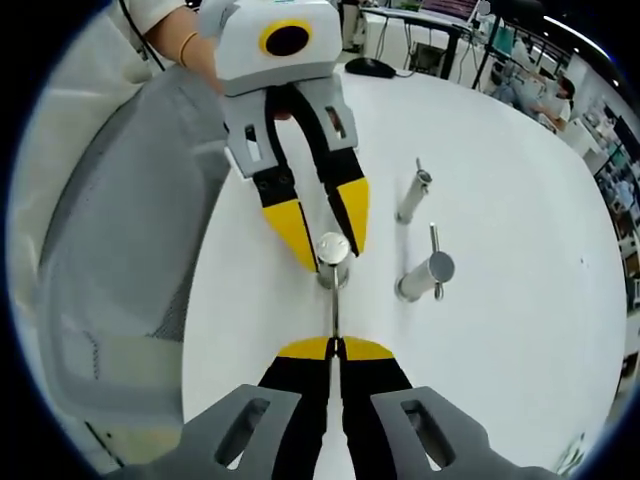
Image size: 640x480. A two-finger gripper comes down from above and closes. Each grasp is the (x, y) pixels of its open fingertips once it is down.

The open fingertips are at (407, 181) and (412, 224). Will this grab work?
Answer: Yes

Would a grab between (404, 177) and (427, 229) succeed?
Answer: Yes

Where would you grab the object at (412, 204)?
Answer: [[395, 203], [431, 200]]

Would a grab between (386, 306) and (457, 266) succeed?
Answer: Yes

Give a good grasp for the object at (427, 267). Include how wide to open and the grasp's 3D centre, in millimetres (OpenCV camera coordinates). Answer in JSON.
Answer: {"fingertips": [[384, 282], [455, 277]], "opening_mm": 57, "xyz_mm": [65, 25, 138]}

